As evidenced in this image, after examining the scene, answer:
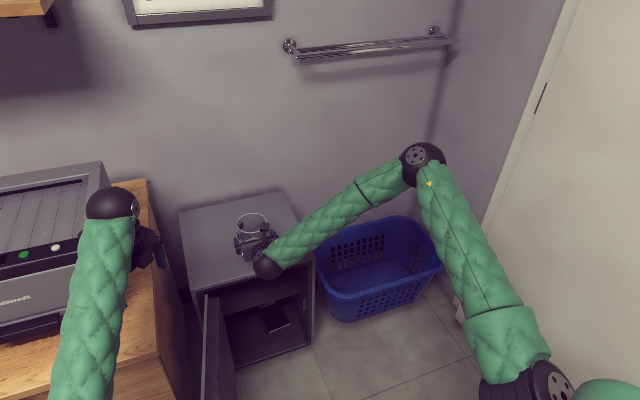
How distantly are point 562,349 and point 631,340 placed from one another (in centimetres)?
24.8

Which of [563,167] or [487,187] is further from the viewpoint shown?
[487,187]

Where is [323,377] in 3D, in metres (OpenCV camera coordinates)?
(0.014, 0.712, 1.552)

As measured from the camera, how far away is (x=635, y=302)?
0.99 m

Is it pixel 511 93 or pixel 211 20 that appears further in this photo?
pixel 511 93

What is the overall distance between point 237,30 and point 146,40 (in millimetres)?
268

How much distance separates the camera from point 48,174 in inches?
38.65

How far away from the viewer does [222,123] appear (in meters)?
1.36

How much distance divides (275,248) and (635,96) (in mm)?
941

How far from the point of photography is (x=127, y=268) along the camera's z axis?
0.68 meters

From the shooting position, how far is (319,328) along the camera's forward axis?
5.665 ft

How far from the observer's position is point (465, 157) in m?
1.57

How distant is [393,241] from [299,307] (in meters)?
0.63

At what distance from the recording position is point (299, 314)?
5.458 ft

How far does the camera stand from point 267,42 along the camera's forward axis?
1.26 m

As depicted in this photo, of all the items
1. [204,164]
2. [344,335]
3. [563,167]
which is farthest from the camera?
[344,335]

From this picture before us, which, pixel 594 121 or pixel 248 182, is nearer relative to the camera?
pixel 594 121

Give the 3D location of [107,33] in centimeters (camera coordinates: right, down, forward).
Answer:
(-59.4, -46.6, 108.2)

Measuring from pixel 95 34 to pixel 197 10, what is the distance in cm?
28.7

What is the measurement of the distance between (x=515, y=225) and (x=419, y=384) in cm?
73.5

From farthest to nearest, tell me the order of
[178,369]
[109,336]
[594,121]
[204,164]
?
[204,164], [178,369], [594,121], [109,336]

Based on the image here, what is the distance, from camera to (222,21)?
46.11 inches

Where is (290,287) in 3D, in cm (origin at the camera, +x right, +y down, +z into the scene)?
(-11.6, 34.5, 152.5)
